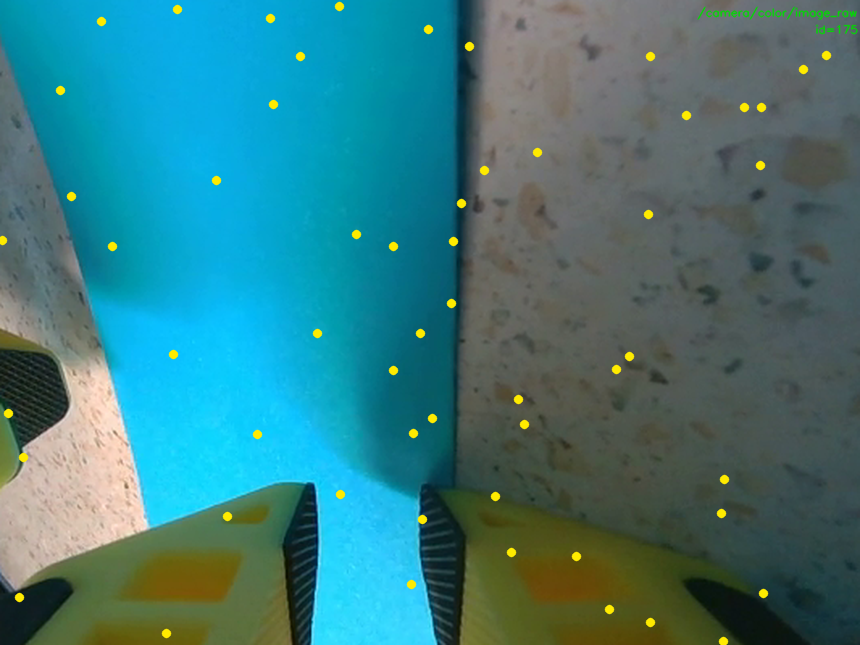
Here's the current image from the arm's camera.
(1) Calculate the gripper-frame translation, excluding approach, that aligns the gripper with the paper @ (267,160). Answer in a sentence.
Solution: Move 0.6in left and 1.9in up to align with the paper @ (267,160).
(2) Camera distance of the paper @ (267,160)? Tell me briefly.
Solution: 3.5in from the camera.
